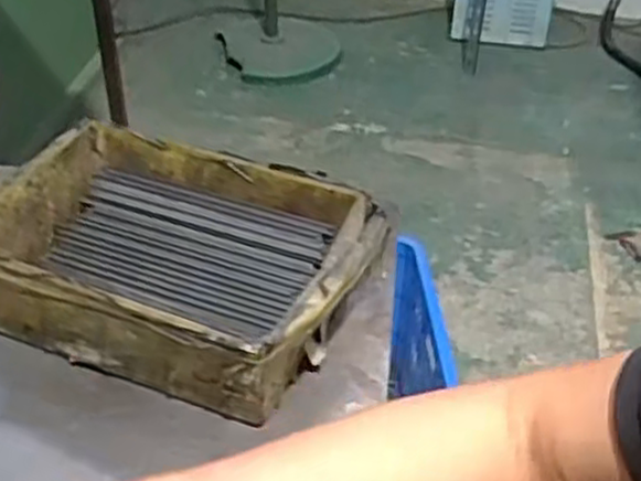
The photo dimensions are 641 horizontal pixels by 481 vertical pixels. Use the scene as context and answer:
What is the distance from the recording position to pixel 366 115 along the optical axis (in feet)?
7.39

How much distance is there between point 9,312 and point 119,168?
0.517ft

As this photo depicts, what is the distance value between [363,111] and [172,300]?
1.73 m

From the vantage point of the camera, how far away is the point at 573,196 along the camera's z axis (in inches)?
74.91

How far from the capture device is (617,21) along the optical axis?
8.692 feet

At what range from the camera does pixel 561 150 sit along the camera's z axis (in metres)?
2.12

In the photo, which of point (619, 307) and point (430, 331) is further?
point (619, 307)

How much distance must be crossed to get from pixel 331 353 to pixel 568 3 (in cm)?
237.1

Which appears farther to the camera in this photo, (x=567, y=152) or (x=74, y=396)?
(x=567, y=152)

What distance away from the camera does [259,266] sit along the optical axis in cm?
59.6

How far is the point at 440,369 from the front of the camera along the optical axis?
47.67 inches

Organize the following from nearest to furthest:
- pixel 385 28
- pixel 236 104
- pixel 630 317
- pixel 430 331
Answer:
pixel 430 331 → pixel 630 317 → pixel 236 104 → pixel 385 28

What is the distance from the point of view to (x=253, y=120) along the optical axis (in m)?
2.21

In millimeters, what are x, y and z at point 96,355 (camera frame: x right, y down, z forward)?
(-145, 75, 543)

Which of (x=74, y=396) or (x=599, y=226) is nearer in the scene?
(x=74, y=396)

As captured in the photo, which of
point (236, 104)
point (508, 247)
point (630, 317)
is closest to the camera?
point (630, 317)

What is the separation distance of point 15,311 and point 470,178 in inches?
62.10

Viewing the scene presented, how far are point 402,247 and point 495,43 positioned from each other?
137.8cm

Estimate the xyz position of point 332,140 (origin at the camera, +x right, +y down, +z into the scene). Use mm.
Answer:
(30, -244, 2054)

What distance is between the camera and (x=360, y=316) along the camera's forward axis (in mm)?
601

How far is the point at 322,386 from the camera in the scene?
546 mm

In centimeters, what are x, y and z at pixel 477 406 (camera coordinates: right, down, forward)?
(6.4, 6.8, 34.3)

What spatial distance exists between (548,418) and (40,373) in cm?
35.4
